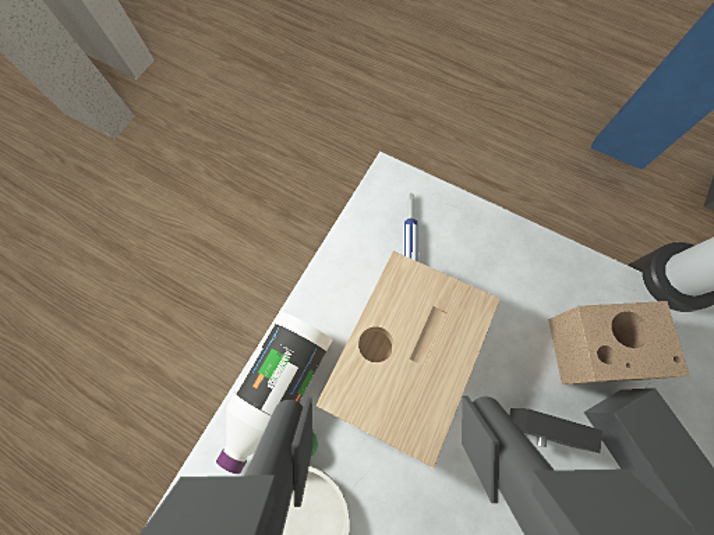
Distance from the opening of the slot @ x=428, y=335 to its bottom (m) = 0.006
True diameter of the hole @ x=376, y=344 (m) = 0.040
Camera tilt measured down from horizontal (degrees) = 71
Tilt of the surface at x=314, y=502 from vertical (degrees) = 90
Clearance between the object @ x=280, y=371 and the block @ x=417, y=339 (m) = 0.020
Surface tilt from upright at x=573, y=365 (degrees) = 0
